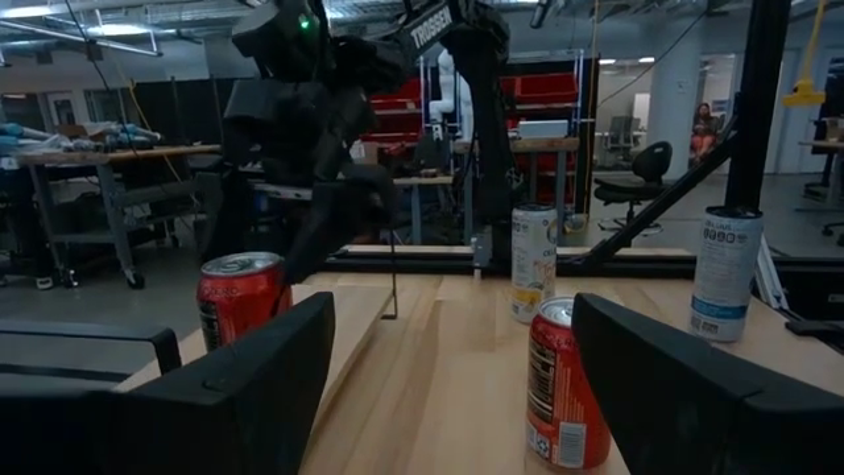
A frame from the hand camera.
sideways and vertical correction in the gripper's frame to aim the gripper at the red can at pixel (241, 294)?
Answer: left: 0.130 m; down: 0.073 m
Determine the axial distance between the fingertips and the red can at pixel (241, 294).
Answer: approximately 0.153 m
